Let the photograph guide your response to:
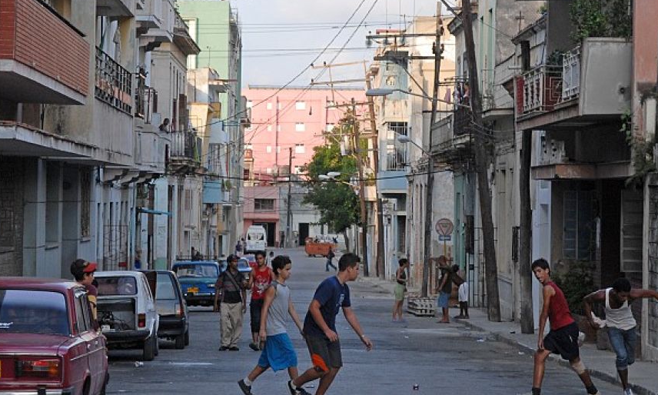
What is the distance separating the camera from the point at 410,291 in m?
63.1

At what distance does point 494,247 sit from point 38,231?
13.8 m

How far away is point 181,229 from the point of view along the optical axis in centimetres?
7055

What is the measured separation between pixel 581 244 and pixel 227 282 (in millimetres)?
8898

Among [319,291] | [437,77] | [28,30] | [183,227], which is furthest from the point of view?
[183,227]

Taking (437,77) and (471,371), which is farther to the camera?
(437,77)

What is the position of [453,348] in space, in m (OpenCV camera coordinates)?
(2.76, 3.33, 29.35)

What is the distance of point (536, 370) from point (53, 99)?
12918 mm

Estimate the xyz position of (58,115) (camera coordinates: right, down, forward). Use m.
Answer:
(-6.02, -1.82, 29.71)

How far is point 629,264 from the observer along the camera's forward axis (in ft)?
83.2

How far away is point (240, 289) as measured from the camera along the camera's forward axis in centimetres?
2725

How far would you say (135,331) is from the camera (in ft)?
75.9

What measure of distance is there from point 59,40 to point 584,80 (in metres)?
9.46

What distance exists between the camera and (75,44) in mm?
25870

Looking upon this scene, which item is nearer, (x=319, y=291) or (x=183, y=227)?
(x=319, y=291)

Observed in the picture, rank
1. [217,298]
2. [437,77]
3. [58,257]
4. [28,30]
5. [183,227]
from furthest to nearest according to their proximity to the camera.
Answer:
[183,227], [437,77], [58,257], [217,298], [28,30]

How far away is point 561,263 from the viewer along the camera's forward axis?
3080 cm

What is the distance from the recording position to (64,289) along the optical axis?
1320 centimetres

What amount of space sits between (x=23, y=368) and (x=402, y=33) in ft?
197

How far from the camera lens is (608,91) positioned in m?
24.0

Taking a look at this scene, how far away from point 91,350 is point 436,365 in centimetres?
1127

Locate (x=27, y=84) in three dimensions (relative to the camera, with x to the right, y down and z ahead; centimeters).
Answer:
(-519, -194, 2297)

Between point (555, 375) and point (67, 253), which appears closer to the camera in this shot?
point (555, 375)
